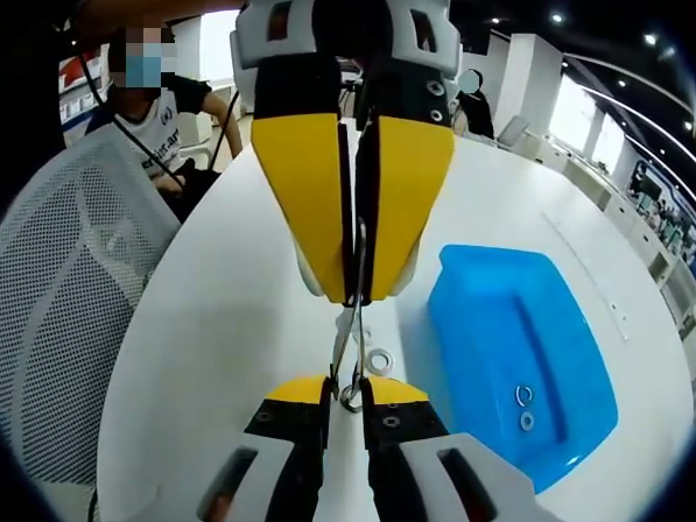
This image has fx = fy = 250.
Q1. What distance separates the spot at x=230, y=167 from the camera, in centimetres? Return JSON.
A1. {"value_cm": 35.1}

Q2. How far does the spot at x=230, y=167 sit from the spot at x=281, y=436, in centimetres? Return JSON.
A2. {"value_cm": 39.9}

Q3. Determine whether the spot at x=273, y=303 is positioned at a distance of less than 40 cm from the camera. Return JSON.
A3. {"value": true}

